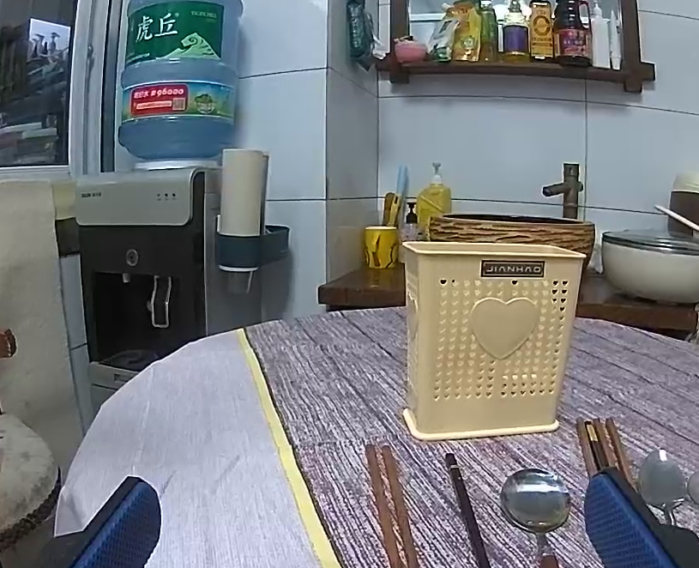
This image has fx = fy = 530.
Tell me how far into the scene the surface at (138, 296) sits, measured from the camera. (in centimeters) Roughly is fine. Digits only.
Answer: 103
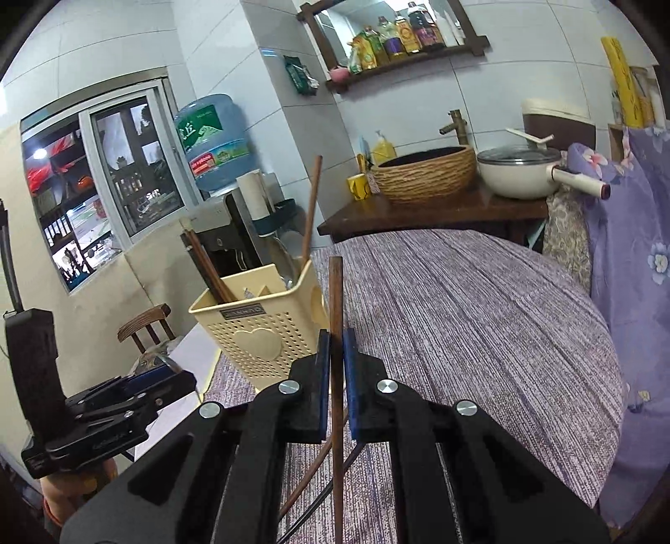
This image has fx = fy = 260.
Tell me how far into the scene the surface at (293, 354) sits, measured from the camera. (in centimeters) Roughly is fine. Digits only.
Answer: 26
